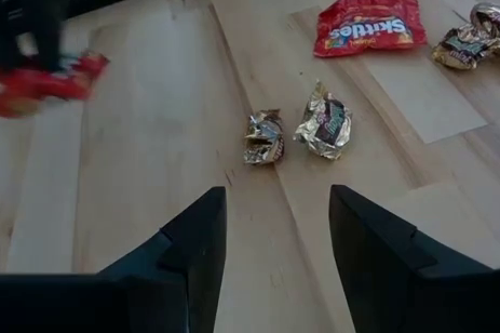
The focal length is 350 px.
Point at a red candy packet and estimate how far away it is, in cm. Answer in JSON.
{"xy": [374, 23], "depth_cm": 28.0}
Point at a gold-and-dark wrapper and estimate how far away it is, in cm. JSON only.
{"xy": [323, 132], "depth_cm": 21.7}
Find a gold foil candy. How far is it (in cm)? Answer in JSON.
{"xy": [496, 18], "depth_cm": 23.8}
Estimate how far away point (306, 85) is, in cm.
26.8
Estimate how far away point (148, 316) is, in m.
0.044
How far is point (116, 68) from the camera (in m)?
0.332
